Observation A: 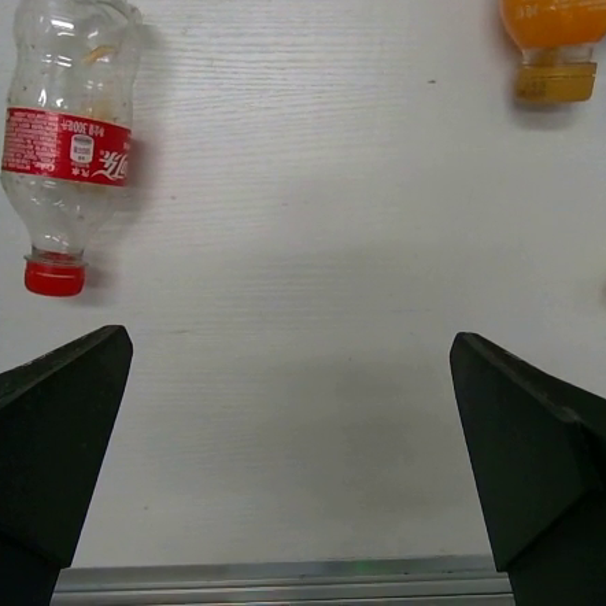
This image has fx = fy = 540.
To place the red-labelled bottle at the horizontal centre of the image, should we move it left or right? right
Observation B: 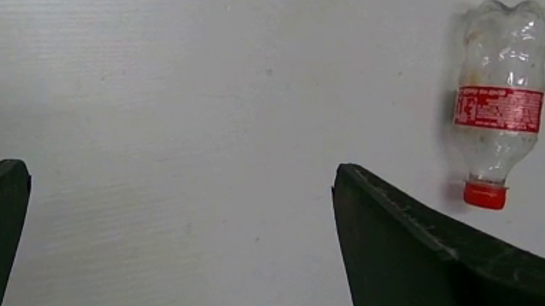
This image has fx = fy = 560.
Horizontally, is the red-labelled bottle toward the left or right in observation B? right
